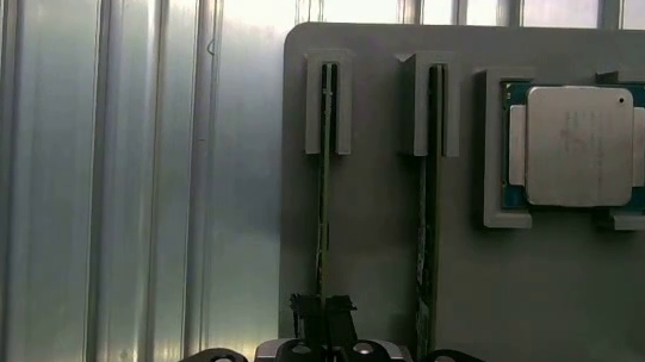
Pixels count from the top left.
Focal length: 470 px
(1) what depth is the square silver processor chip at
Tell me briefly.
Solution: Maybe 165 millimeters.
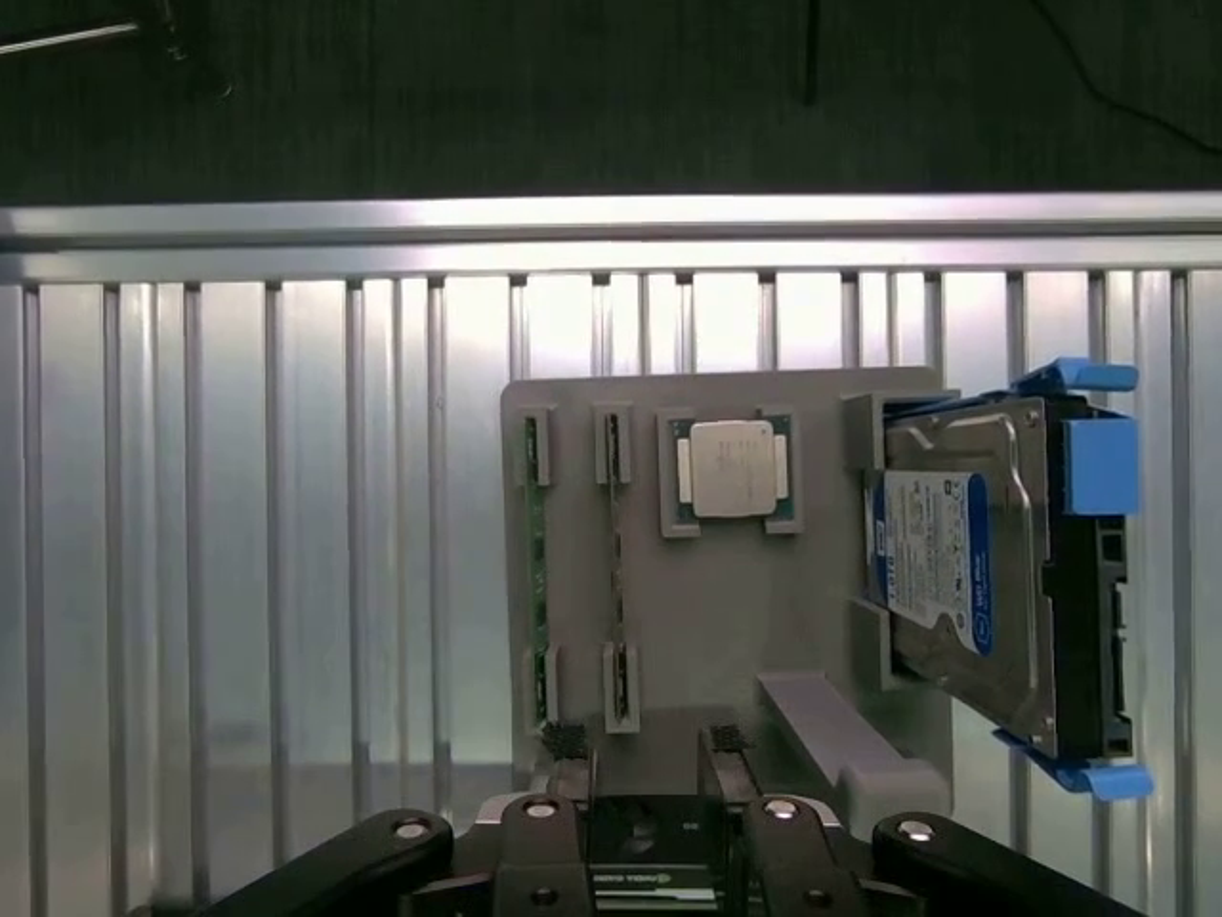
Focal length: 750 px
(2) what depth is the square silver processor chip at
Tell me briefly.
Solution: Maybe 339 millimeters.
